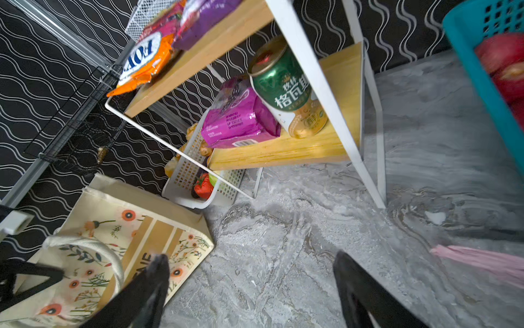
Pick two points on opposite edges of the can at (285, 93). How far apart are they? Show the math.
Real size ≈ 12.1 cm
Edge pixels: (260, 48), (309, 135)
Size in pixels = √((309 - 260)² + (135 - 48)²) = 100 px
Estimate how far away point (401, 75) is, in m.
0.40
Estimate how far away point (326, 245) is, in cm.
33.2
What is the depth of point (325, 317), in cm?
28.5
